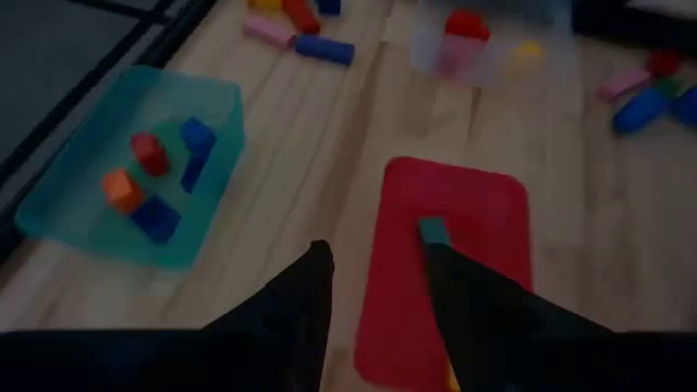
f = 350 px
In the image, the blue block at column 156, row 218 is, relative to the small blue plastic brick at column 316, row 47, on the left.
The blue block at column 156, row 218 is the target; the vertical direction the small blue plastic brick at column 316, row 47 needs to travel in the image is down.
